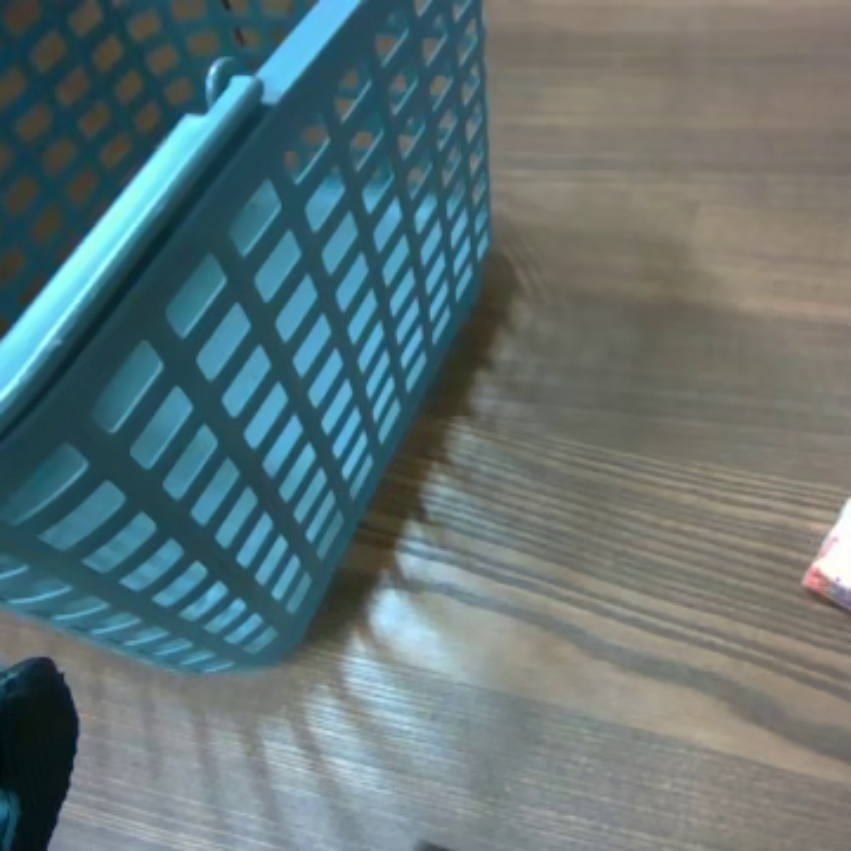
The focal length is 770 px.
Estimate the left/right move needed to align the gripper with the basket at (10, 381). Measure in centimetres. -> 10.1 centimetres left
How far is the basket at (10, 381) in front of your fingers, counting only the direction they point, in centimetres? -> ~8.3 centimetres
